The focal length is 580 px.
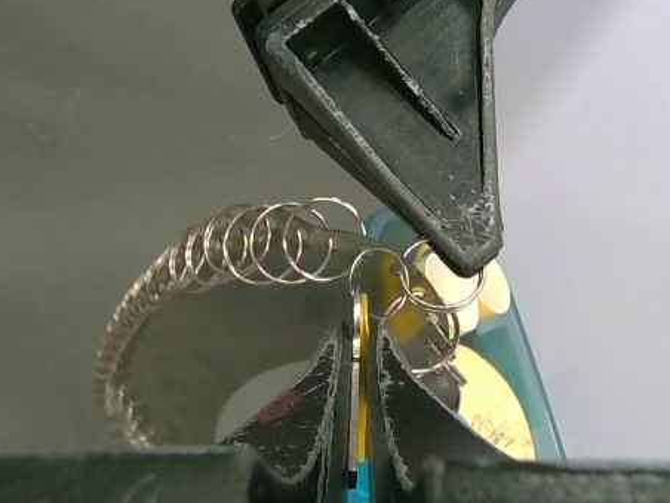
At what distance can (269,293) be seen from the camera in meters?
0.17

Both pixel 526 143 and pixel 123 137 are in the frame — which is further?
pixel 526 143

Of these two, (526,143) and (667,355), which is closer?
(667,355)

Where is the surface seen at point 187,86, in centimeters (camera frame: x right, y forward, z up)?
(-15.0, 60.7, 16.8)

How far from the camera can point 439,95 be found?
6.39 inches

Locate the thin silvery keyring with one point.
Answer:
(442, 287)

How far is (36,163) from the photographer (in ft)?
1.50

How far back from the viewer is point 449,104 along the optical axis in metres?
0.16

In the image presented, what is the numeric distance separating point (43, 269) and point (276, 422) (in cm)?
39.0

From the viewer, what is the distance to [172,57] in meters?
0.61

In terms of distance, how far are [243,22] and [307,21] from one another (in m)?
0.02

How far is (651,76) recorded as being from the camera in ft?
2.16

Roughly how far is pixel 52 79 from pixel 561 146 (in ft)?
1.90

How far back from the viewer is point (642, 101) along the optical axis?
66.6 centimetres

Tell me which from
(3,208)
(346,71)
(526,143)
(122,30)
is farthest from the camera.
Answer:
(526,143)

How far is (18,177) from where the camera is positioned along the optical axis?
0.44 metres

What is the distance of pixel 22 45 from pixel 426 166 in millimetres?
465

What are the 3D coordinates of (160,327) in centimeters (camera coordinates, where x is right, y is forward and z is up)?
(-5.6, 19.1, -2.4)
